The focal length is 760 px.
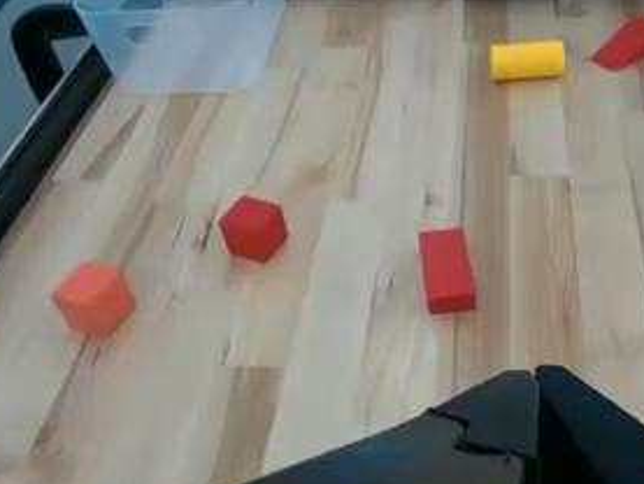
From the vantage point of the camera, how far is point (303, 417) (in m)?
0.425

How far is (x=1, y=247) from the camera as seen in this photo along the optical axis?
57.2 centimetres

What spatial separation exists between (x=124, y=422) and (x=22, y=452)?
0.178ft

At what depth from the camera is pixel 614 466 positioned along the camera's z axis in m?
0.069

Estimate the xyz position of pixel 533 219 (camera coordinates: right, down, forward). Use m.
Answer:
(0.147, -0.016, 0.509)

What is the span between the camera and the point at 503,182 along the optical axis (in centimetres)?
54.3

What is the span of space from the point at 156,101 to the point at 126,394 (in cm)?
31.0

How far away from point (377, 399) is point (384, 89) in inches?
12.46

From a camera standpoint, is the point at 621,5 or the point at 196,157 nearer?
the point at 196,157

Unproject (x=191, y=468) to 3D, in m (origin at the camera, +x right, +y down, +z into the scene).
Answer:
(-0.067, 0.121, 0.414)

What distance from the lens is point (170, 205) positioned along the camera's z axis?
22.77 inches

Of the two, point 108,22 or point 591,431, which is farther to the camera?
point 108,22

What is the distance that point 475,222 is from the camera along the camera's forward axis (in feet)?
1.695

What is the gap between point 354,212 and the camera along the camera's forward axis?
544 mm

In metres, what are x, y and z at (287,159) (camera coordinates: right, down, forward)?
(-0.024, -0.063, 0.599)

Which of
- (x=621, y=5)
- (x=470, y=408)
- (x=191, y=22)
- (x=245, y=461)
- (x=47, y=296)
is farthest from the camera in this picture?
(x=621, y=5)

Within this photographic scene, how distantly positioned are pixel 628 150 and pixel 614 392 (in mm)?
227

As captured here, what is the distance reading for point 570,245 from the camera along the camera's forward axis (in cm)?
48.7

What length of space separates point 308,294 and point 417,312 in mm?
73

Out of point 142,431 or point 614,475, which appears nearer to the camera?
point 614,475

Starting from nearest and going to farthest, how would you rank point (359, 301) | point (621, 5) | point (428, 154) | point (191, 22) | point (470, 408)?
point (470, 408)
point (359, 301)
point (428, 154)
point (191, 22)
point (621, 5)

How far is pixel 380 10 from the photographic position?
756mm

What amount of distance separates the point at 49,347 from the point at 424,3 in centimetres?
48.0
